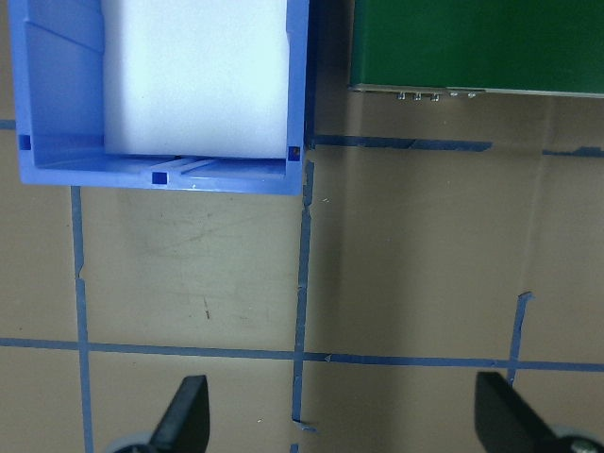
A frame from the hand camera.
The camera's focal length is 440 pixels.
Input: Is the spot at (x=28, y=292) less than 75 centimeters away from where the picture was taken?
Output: yes
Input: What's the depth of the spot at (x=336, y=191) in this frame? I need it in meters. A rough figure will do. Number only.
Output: 0.45
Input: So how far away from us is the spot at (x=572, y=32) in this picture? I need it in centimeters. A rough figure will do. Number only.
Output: 35
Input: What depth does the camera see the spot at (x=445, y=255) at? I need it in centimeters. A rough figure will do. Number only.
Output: 46
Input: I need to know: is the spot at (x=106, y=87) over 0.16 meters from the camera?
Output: yes
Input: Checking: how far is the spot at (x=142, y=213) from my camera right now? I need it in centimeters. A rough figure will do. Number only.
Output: 45
